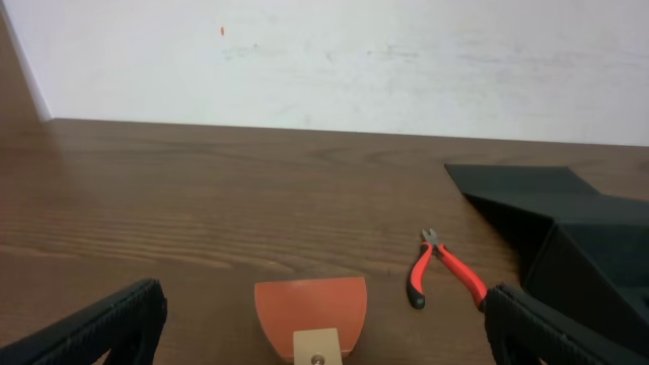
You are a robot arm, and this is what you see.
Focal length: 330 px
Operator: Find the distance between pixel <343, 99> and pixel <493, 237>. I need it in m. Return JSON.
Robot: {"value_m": 0.334}
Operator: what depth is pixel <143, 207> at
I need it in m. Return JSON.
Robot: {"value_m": 0.403}
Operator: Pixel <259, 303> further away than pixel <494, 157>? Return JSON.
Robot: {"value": false}
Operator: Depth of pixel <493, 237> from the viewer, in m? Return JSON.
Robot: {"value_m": 0.372}
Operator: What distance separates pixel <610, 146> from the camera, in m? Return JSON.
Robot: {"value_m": 0.586}
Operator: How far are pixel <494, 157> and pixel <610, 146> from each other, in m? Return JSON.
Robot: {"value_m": 0.245}
